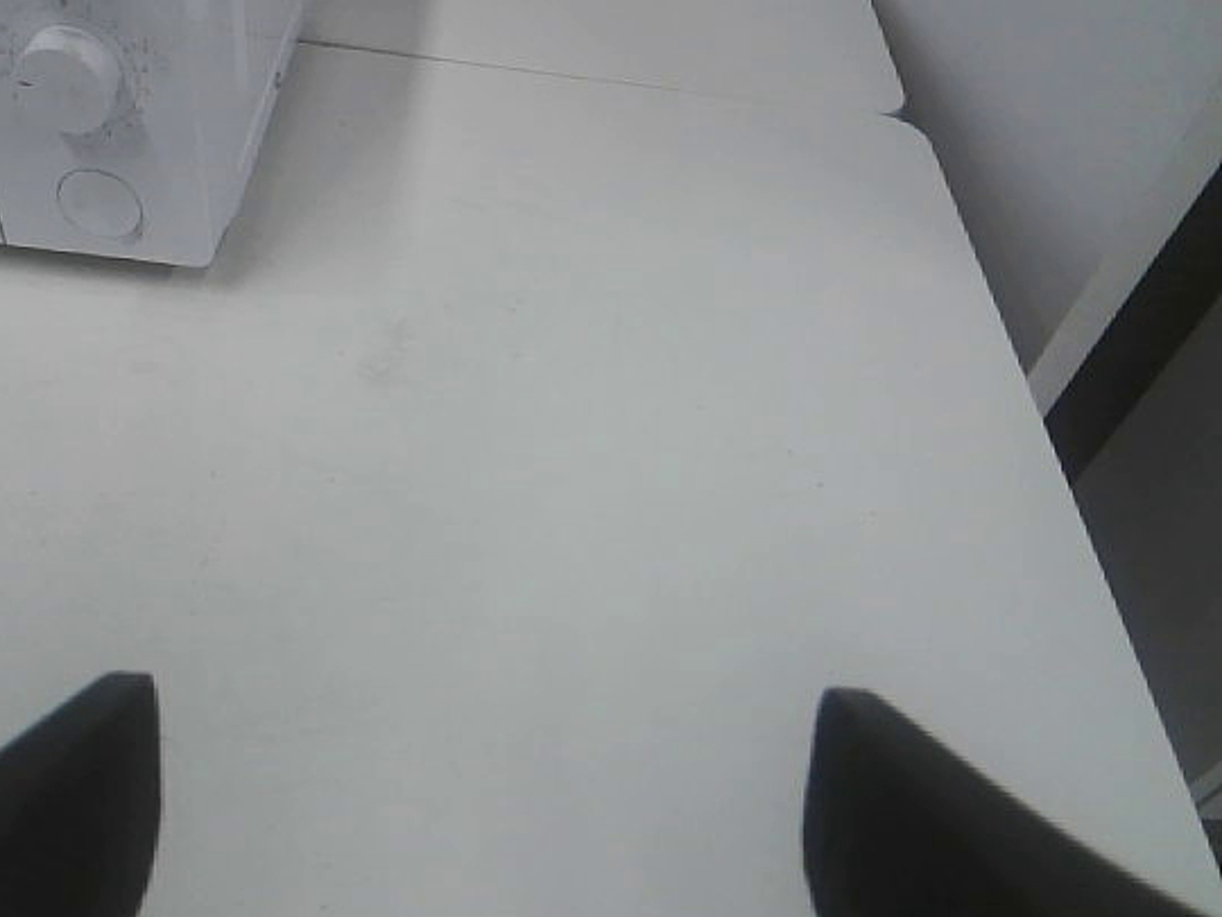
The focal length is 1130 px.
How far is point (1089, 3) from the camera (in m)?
0.59
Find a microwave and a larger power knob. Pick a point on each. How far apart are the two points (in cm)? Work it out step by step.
Microwave: at (23, 105), depth ≈ 43.9 cm
Larger power knob: at (69, 66), depth ≈ 42.7 cm
Offset across the image ≈ 2.4 cm
Depth offset = 43.9 - 42.7 = 1.2 cm
Total distance = √(offset across the image² + depth offset²) = √(2.4² + 1.2²) = 2.7 cm
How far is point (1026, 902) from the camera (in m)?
0.08
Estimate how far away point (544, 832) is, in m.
0.36
